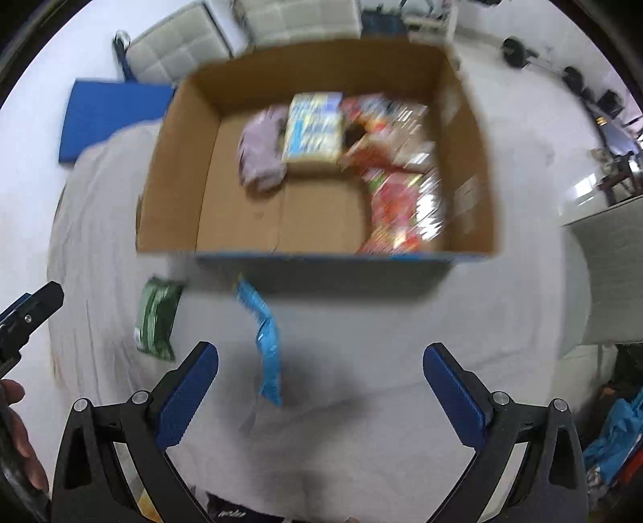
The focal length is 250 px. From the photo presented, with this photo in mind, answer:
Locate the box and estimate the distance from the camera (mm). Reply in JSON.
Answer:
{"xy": [177, 169], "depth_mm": 246}

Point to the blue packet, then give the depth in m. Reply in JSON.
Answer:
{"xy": [265, 342], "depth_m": 0.240}

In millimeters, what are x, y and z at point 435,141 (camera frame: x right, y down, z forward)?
(131, -147, 234)

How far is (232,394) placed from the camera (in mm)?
247

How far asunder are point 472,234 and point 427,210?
62 millimetres

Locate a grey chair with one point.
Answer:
[603,274]

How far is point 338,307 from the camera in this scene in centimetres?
24.1

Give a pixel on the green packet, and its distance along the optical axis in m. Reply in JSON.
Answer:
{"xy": [157, 318], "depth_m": 0.259}

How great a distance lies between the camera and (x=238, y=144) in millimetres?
279

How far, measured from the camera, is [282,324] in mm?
247

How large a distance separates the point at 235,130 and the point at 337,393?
0.345m

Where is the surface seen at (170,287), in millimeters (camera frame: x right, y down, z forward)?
(-189, 22, 271)

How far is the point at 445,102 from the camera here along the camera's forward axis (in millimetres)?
194

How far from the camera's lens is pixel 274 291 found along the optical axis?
25.2 centimetres

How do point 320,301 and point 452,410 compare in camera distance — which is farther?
point 320,301

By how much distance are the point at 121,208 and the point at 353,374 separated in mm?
431

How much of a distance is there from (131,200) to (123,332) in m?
0.210

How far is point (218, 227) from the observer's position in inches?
10.64

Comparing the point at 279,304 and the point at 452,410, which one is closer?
the point at 452,410

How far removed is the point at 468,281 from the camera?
8.76 inches

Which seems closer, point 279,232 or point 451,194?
point 451,194
